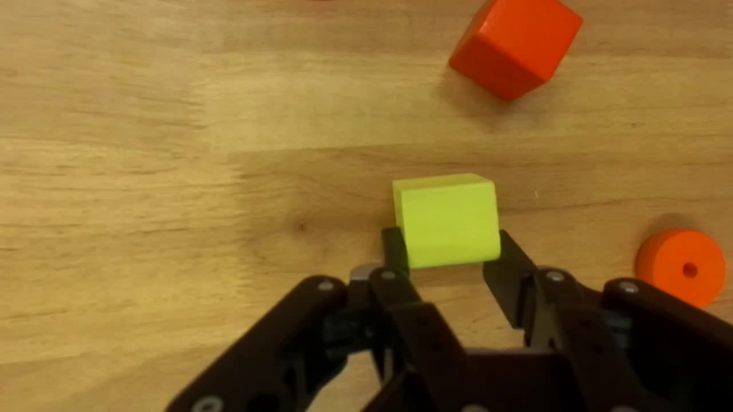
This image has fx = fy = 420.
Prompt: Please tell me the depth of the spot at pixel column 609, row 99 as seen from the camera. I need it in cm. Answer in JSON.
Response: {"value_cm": 18.9}

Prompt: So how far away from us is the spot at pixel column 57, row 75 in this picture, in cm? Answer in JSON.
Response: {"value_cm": 16.2}

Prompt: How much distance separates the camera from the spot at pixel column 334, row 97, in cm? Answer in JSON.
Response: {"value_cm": 17.5}

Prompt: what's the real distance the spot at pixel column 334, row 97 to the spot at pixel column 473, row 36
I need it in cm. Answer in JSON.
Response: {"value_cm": 5.9}

